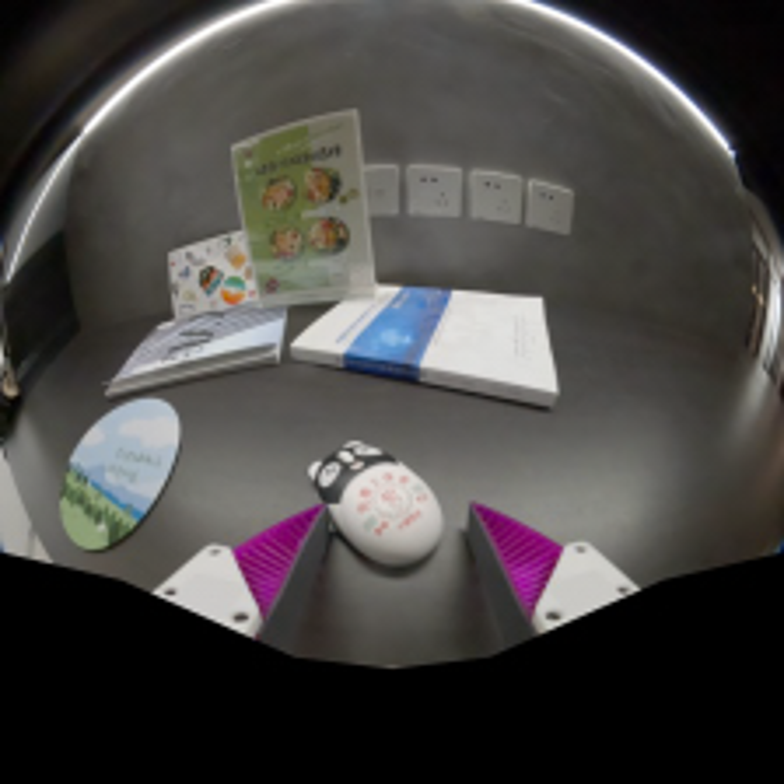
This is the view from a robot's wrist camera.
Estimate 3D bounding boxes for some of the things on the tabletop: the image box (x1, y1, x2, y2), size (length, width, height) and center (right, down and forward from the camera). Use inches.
- white panda computer mouse: [308, 441, 444, 567], [3.8, 2.2, 1.4], [-0.5, 2.8, 7.4] in

